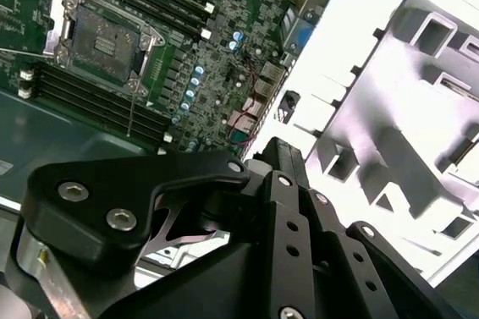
the chip at (x=103, y=46) est. width (millimeters): 58
